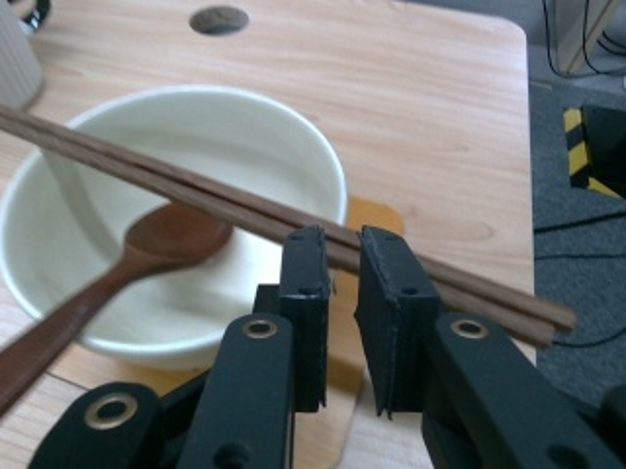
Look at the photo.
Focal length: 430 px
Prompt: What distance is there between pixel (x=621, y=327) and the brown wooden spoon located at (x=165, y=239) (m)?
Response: 0.993

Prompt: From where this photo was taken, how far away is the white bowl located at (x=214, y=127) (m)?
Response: 0.195

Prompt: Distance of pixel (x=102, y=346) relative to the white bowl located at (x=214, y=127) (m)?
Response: 0.113

